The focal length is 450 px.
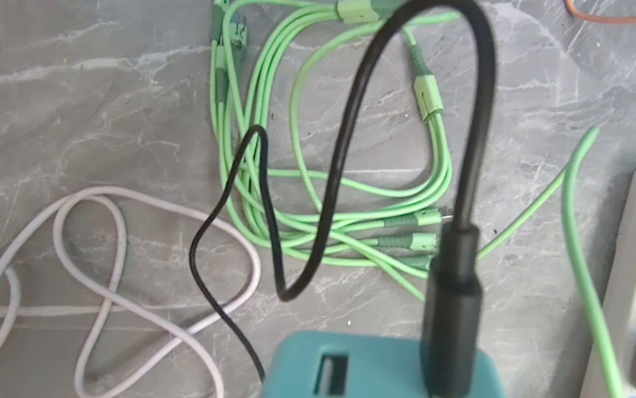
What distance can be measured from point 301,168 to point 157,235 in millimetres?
84

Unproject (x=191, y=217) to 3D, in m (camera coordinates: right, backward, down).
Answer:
(-0.067, -0.254, 0.010)

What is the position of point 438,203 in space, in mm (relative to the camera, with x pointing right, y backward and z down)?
(69, -248, 3)

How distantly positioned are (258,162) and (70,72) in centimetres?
11.6

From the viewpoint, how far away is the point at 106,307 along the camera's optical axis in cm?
24.6

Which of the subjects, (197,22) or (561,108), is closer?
(561,108)

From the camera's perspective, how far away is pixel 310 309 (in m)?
0.242

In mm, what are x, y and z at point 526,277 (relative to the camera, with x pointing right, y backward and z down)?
(119, -239, 42)

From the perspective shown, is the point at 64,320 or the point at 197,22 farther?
the point at 197,22

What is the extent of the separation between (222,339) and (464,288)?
0.200 m

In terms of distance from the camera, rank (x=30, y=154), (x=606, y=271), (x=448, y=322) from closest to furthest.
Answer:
(x=448, y=322), (x=606, y=271), (x=30, y=154)

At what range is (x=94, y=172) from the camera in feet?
0.859

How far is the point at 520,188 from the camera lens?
24.7 centimetres

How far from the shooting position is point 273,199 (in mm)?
251

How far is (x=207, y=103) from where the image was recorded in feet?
0.871

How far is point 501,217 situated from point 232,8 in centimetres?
19.1

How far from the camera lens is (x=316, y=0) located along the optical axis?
27.3 cm

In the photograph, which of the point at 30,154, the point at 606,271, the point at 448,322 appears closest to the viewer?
the point at 448,322

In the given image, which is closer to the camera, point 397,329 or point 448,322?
point 448,322

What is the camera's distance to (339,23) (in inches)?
10.63

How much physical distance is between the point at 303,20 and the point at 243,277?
5.48 inches

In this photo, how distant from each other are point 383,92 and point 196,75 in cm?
10.7

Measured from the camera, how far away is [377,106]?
0.260m
